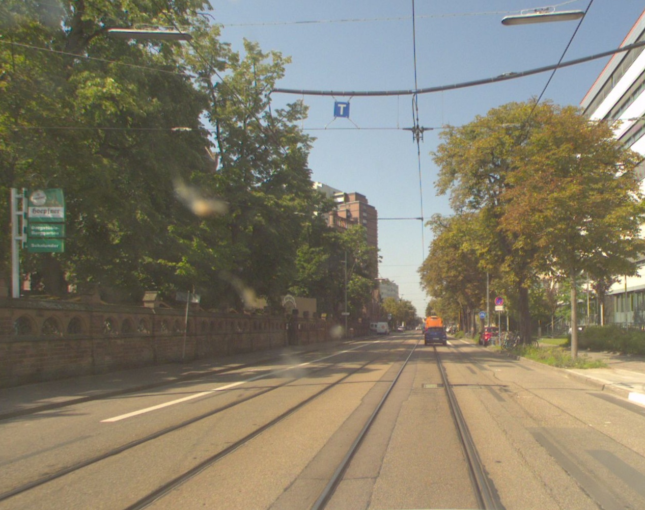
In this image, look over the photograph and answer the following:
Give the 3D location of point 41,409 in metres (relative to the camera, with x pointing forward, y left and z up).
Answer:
(11.15, 5.62, -3.21)

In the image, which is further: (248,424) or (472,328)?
(472,328)

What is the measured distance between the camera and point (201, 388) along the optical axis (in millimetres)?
13844

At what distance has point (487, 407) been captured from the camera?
864cm

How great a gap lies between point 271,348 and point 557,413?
27.0m

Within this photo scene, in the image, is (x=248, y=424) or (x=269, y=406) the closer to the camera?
(x=248, y=424)

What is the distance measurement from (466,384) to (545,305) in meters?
47.1

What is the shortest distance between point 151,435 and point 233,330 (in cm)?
2108

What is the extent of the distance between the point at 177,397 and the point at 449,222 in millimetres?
21387

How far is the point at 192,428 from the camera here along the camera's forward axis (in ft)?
26.2

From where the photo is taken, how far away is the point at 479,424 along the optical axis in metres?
7.09

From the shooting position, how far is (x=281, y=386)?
13.2 metres

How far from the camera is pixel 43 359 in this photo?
592 inches

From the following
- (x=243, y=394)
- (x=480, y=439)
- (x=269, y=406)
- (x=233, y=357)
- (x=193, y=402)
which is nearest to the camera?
(x=480, y=439)

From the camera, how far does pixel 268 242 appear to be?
37016 millimetres

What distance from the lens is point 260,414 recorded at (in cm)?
900

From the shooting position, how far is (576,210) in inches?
618

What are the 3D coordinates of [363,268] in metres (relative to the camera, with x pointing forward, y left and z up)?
(74.09, -6.62, -2.05)

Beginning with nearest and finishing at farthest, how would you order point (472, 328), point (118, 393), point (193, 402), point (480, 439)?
point (480, 439) → point (193, 402) → point (118, 393) → point (472, 328)

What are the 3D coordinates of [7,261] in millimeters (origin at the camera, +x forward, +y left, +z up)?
(16954, 9081, -351)

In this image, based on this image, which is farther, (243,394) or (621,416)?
(243,394)

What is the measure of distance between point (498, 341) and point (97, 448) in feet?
103

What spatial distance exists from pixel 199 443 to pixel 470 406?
16.0 feet
